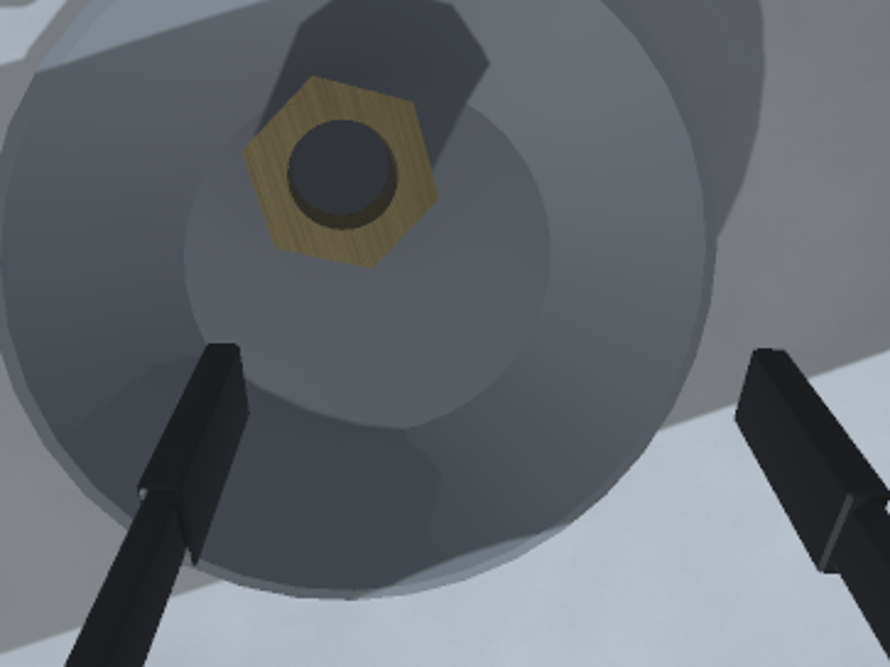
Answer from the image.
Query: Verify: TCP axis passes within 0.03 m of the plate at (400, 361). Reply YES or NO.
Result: NO
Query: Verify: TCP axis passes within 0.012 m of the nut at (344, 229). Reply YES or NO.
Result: NO
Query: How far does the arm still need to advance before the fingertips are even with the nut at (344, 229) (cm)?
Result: 5.2
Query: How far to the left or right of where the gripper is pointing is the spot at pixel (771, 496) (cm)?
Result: right: 9.9
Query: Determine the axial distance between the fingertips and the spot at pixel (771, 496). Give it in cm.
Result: 7.2
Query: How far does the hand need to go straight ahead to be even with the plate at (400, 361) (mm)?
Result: 63
